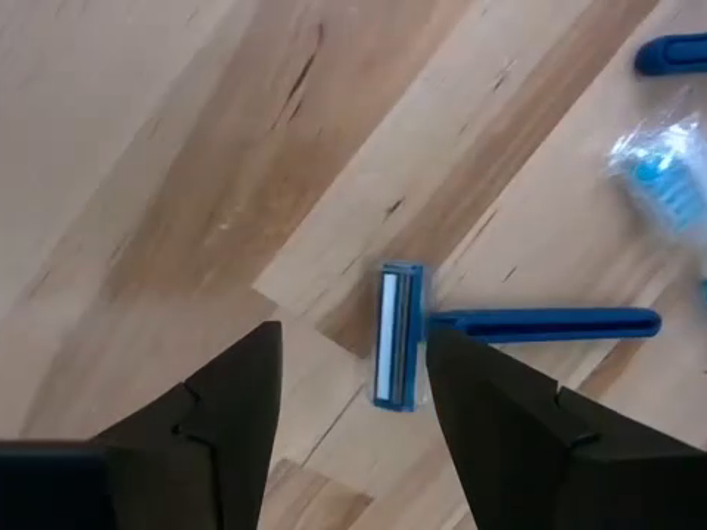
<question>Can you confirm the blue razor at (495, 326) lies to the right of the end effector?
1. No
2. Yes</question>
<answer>2</answer>
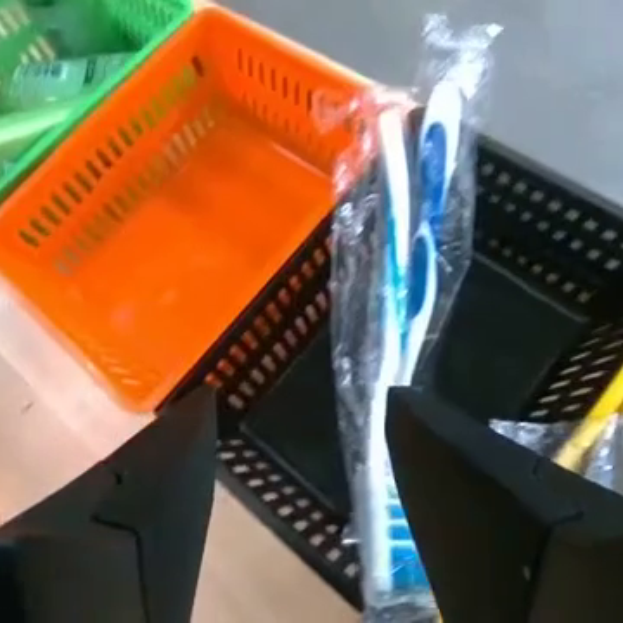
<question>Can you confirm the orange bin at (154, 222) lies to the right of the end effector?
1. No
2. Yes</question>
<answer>1</answer>
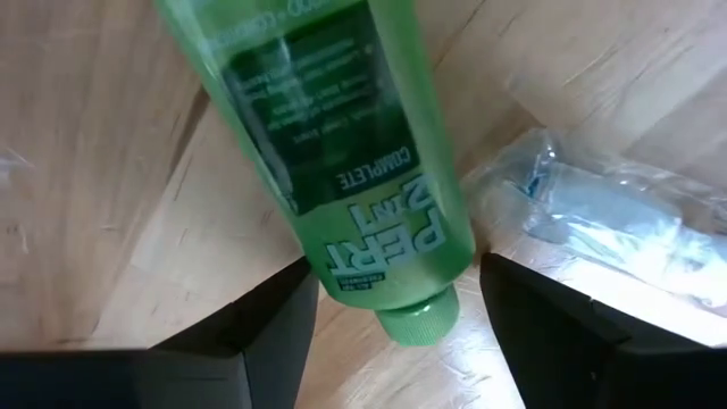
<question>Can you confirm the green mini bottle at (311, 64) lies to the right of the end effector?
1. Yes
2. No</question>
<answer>2</answer>
